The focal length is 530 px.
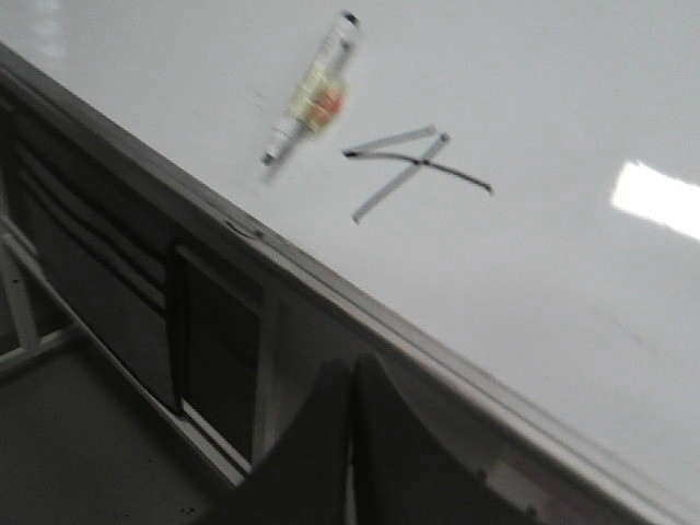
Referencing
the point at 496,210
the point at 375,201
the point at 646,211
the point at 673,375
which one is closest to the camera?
the point at 673,375

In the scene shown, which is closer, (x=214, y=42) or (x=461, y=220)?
(x=461, y=220)

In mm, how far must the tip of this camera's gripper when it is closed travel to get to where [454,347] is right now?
192

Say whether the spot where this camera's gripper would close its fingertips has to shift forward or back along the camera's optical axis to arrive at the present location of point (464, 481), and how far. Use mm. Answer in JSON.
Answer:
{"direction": "back", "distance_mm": 48}

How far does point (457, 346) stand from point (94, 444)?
1.094 meters

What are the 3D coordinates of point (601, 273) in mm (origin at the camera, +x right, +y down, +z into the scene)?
(131, 12, 286)

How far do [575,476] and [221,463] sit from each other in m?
0.533

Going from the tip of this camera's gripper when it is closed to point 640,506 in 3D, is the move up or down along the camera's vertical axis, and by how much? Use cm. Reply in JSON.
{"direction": "down", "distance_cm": 8.4}

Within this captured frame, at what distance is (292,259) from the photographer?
0.352 meters

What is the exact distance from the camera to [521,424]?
273mm

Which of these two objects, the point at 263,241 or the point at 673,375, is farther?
the point at 263,241

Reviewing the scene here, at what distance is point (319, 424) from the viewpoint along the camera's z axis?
3.31 inches

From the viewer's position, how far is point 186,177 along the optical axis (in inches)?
16.32

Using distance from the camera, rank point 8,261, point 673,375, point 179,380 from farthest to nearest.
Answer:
1. point 8,261
2. point 179,380
3. point 673,375

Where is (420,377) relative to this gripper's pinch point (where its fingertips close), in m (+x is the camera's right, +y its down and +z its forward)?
(0.037, 0.040, 0.186)

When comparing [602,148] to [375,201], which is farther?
[375,201]

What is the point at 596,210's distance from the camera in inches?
11.74

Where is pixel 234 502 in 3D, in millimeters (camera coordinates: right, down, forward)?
(-15, 30, 65)

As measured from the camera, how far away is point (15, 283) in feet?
3.611

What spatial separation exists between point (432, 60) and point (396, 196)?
10.4 centimetres

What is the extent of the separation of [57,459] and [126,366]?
500 mm

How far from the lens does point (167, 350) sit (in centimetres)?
64.2

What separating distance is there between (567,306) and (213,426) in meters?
0.526

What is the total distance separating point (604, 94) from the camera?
0.319 metres

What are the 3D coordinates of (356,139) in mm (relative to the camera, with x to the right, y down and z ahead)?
(1, -78, 372)

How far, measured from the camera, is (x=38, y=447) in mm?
1118

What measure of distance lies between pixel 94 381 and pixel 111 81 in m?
0.972
